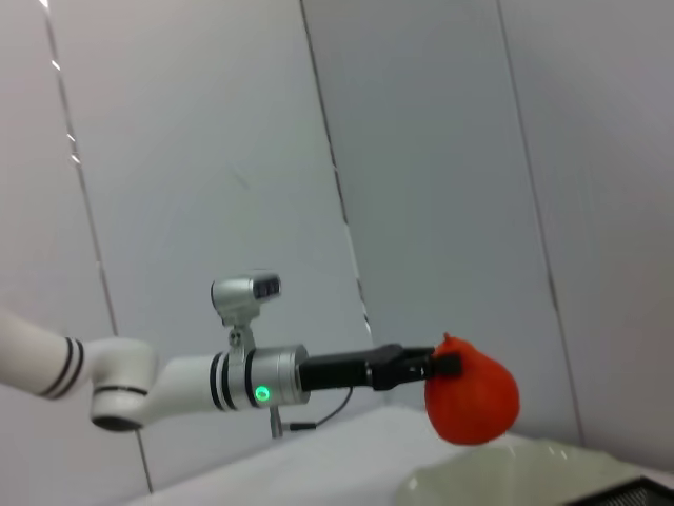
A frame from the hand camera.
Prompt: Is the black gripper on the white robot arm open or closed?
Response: It is closed around a red, rounded object.

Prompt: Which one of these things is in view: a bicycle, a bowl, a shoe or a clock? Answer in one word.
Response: Bowl

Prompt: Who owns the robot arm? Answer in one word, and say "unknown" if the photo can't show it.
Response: Unknown

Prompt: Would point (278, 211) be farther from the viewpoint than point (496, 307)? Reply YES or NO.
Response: YES

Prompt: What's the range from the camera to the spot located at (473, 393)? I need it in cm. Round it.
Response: ~58 cm

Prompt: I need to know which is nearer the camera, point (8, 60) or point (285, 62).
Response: point (8, 60)

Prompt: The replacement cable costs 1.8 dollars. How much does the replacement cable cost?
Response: The replacement cable costs 1.8 dollars.

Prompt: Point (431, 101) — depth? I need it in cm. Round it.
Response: ~85 cm

